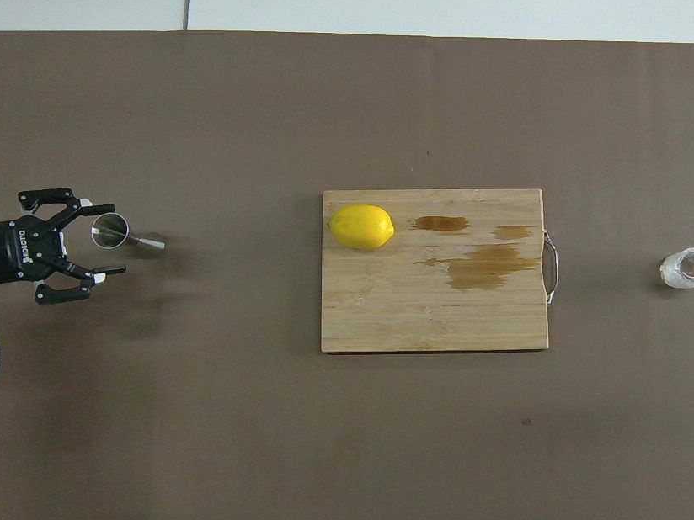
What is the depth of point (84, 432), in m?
0.826
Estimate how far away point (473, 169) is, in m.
0.901
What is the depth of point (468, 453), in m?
0.841
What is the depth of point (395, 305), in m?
0.854
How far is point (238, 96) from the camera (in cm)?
91.8
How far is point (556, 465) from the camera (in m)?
0.846
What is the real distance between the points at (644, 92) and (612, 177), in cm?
15.5
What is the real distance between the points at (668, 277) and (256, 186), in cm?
64.1
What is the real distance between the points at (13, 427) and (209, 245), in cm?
37.4
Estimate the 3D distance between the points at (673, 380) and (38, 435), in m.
0.923
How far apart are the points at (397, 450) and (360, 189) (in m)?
0.395
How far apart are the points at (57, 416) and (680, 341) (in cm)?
92.0
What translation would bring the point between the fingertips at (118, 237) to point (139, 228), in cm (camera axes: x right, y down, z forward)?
-2.4, -1.8, 10.6
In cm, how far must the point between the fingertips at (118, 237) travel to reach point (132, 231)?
11.2
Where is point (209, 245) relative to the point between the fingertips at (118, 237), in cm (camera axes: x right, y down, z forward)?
8.3, 0.8, 10.5
